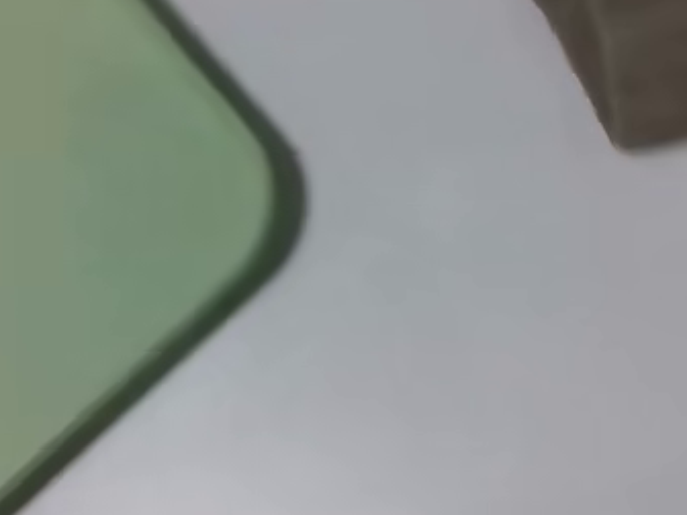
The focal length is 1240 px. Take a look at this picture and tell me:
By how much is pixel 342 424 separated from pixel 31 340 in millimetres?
100

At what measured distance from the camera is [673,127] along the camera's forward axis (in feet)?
1.11

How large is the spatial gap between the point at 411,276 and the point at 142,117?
0.328ft

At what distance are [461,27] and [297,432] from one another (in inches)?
5.03

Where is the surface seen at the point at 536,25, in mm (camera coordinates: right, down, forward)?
(56, -67, 361)

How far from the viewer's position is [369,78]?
14.65 inches

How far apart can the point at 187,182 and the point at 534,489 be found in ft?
0.45

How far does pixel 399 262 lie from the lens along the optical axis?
1.168ft

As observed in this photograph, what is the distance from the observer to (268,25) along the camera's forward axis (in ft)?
1.27

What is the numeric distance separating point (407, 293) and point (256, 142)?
0.07 meters

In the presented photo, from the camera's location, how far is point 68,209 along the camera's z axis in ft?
1.26

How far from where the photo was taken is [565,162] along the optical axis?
0.35m

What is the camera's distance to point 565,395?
334 mm

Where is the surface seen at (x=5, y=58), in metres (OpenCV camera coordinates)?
(-0.110, -0.065, 0.402)

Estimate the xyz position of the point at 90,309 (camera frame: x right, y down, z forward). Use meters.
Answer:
(-0.076, 0.016, 0.373)

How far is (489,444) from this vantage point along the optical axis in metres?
0.34

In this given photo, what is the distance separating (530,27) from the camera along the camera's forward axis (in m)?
0.36

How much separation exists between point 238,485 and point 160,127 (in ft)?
0.36
